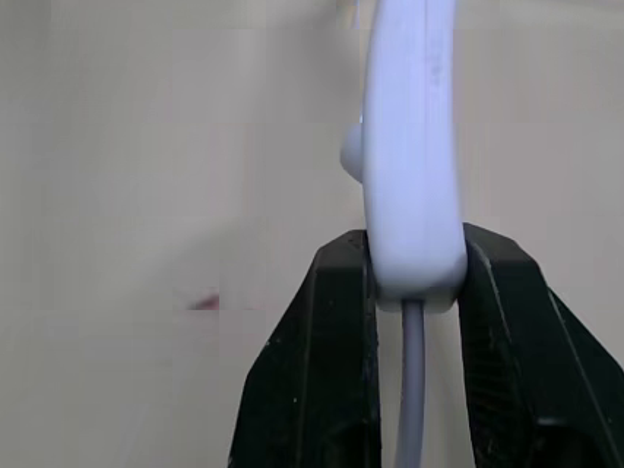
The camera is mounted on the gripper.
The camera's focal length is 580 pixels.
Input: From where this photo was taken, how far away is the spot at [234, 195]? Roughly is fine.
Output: Around 6 inches
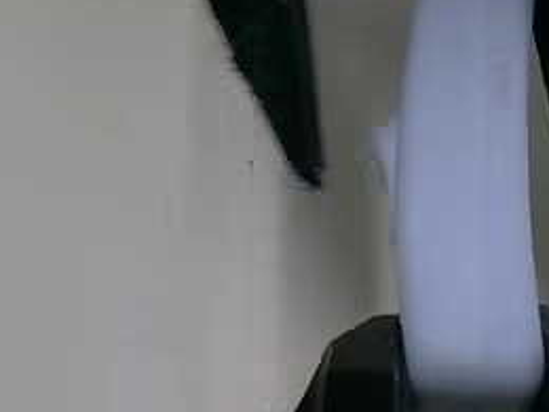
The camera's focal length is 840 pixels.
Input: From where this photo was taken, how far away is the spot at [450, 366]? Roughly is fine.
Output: Around 3 inches
